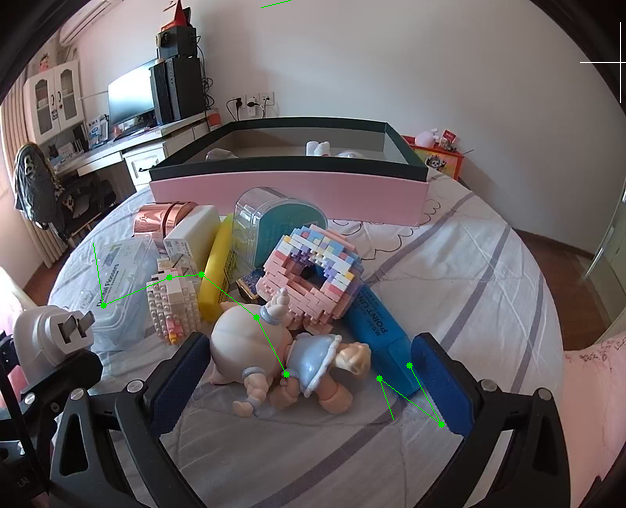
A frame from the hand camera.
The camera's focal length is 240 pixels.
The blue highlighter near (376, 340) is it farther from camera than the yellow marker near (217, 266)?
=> Nope.
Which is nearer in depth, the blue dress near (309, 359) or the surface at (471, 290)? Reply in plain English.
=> Weighing the blue dress near (309, 359) against the surface at (471, 290) for camera distance, the nearer is the blue dress near (309, 359).
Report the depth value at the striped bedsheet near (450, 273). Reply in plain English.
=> The distance between the lens and the striped bedsheet near (450, 273) is 16.3 cm.
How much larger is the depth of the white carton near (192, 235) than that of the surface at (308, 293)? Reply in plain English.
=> The front-to-back separation from the surface at (308, 293) back to the white carton near (192, 235) is 2.9 cm.
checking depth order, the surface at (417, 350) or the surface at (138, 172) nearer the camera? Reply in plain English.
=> Of the surface at (417, 350) and the surface at (138, 172), nearest the camera position is the surface at (417, 350).
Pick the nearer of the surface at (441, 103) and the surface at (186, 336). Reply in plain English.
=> Of the surface at (441, 103) and the surface at (186, 336), the shallower in depth is the surface at (186, 336).
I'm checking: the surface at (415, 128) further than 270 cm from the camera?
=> Nope.
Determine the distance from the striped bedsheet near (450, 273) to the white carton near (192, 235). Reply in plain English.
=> The estimated distance from the white carton near (192, 235) to the striped bedsheet near (450, 273) is 19.1 cm.
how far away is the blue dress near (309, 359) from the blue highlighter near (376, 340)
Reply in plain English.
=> The blue dress near (309, 359) lies at a distance from the blue highlighter near (376, 340) of about 3.8 cm.
